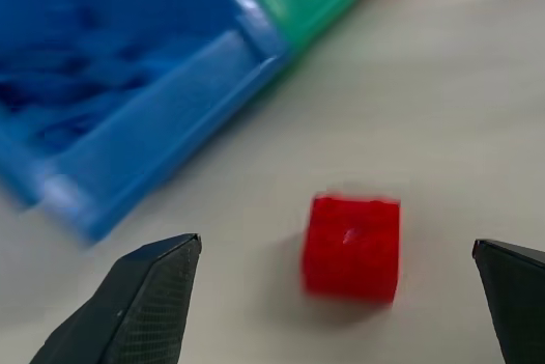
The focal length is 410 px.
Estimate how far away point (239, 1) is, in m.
0.190
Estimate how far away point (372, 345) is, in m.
0.130
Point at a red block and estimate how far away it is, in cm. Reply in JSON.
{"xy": [352, 240], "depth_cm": 13.8}
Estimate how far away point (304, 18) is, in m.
0.212
